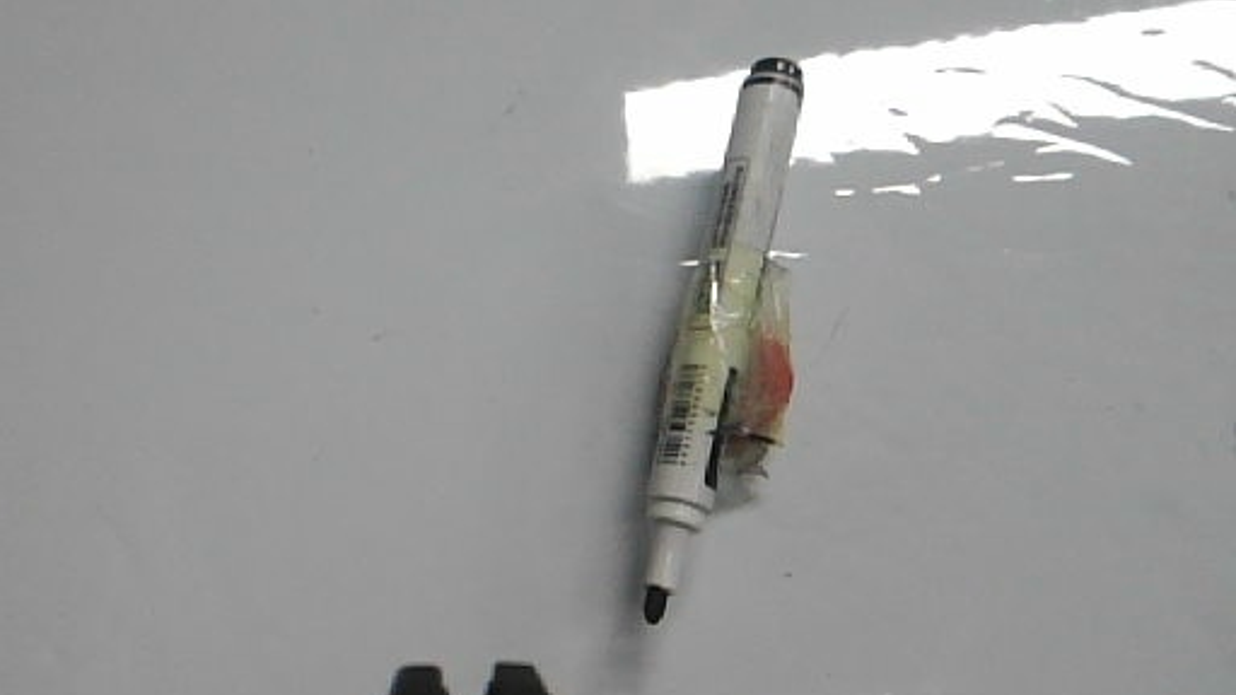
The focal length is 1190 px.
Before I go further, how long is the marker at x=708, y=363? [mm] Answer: 135 mm
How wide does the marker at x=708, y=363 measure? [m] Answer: 0.016 m
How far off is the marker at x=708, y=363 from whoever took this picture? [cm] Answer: 26.2 cm
